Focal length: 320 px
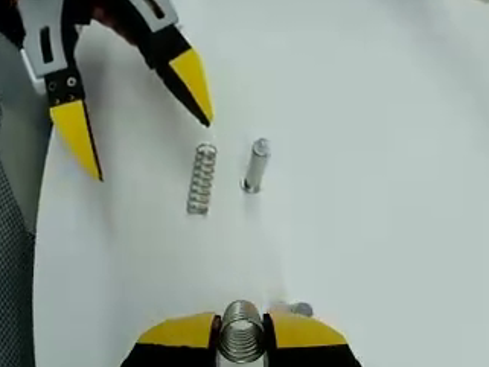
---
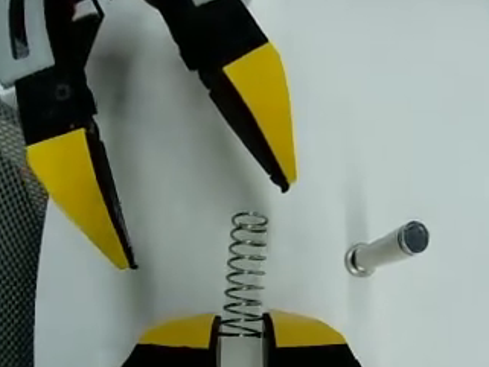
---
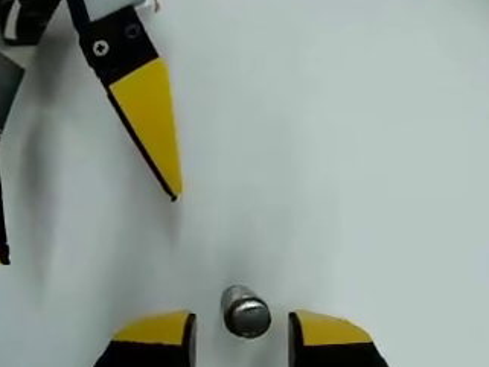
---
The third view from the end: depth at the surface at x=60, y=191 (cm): 22.7
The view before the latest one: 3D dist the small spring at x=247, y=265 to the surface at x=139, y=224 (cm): 5.8
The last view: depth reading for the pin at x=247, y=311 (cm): 9.6
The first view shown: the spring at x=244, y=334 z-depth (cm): 10.9
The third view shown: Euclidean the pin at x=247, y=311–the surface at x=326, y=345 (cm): 2.7
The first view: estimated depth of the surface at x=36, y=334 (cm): 18.0
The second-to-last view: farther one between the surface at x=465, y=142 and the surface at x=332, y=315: surface at x=465, y=142
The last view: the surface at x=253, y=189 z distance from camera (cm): 16.7
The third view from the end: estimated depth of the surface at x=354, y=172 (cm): 25.8
